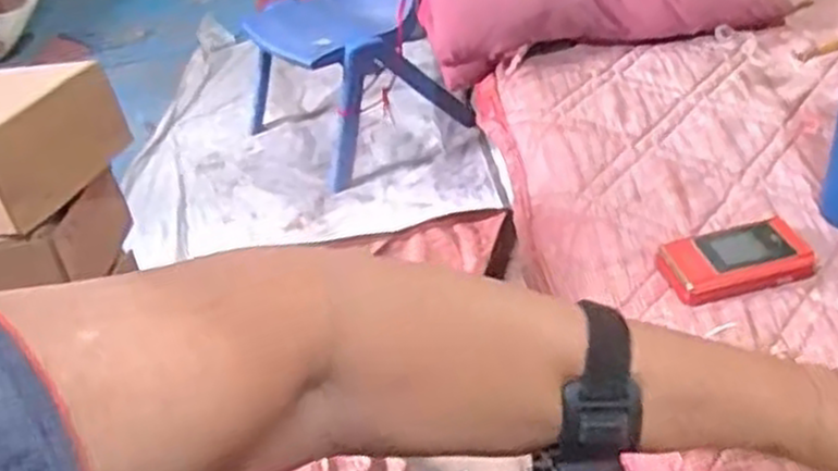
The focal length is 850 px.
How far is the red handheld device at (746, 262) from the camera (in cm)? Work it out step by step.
Edge pixels: (663, 278), (807, 243)
Real span ≈ 10.9 cm
Span in the image = √((807 − 663)² + (278 − 243)²) = 148 px
Depth = focal length × real span ÷ span in the image = 850 × 10.9 ÷ 148 = 62.6 cm
